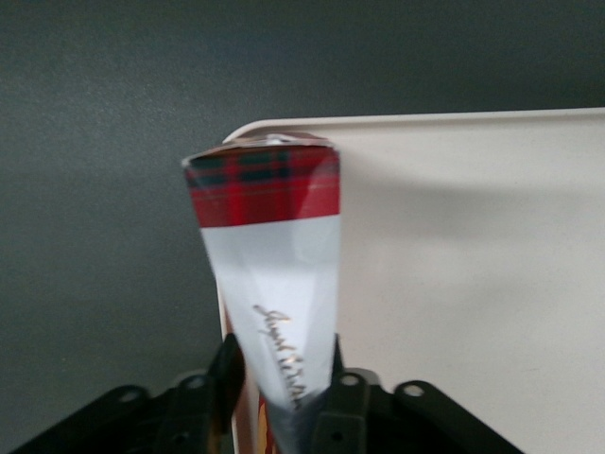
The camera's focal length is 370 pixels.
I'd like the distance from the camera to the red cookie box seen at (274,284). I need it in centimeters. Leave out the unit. 11.5
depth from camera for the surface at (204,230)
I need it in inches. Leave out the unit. 4.5
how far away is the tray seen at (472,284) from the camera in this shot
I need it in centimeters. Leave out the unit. 22.1
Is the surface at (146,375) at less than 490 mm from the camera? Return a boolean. True
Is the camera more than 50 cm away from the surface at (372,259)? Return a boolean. False
